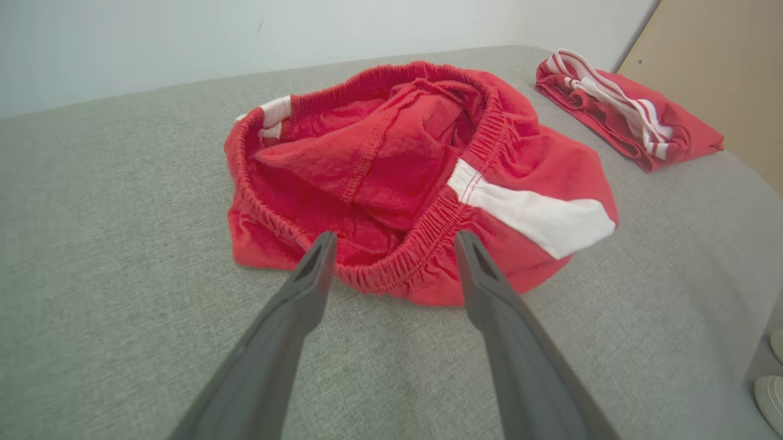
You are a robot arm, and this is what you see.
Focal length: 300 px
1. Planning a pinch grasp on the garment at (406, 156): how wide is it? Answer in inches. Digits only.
7.6
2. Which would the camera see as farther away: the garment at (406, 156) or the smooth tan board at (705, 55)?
smooth tan board
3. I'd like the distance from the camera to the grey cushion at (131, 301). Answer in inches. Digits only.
5.3
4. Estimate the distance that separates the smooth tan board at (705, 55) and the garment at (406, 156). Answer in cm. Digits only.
125.9
